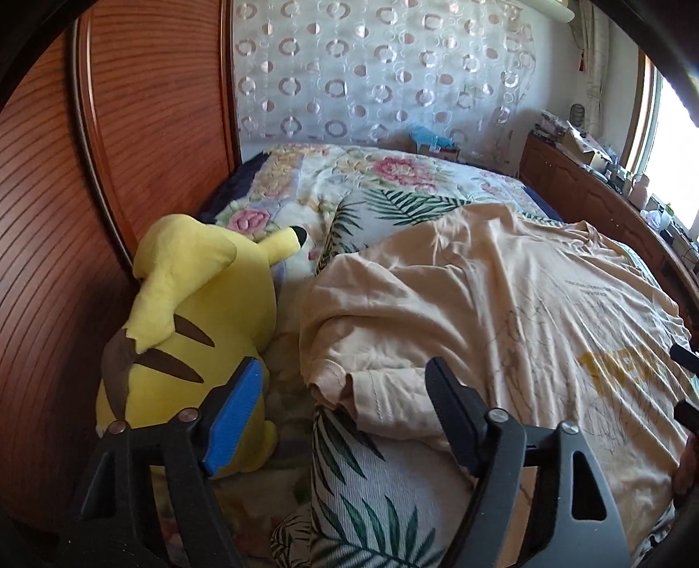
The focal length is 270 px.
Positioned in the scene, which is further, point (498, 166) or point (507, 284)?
point (498, 166)

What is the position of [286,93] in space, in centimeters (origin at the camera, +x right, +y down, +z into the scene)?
(-39.0, -136.6, 143.8)

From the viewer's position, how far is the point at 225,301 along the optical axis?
328mm

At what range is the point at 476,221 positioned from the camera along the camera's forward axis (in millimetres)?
263

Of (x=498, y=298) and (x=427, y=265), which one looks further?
(x=427, y=265)

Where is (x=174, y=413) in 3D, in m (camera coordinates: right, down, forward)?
(-0.162, 0.114, 0.202)

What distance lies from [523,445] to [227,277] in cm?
35.0

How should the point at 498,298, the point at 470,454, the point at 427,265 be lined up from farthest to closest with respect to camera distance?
the point at 427,265, the point at 498,298, the point at 470,454

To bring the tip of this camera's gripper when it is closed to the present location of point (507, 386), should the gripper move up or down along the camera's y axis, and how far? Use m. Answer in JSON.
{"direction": "down", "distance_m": 0.025}

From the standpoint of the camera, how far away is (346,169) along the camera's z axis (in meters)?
1.00

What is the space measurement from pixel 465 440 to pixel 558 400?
138 millimetres

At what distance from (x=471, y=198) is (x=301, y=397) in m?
0.95

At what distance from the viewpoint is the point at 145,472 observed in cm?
5.4

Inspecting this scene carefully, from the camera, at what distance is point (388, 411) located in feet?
0.40

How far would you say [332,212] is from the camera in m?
0.75

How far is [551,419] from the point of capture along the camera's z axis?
0.13 metres

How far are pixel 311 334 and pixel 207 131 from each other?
89.6cm

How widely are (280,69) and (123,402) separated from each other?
6.465ft

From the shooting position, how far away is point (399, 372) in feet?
0.47

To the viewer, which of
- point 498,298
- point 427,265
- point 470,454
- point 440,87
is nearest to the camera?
point 470,454

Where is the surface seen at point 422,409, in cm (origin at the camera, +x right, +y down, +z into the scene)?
(4.0, 5.9, 12.4)

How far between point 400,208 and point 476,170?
4.032 ft

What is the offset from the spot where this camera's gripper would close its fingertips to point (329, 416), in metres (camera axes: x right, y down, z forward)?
(-0.008, 0.034, 0.010)

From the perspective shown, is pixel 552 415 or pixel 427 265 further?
pixel 427 265

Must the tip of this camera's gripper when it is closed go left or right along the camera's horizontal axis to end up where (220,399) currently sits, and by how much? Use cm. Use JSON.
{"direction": "left", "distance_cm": 4.1}

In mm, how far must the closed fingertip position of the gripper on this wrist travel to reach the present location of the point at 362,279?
76

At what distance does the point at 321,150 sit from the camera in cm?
109.6
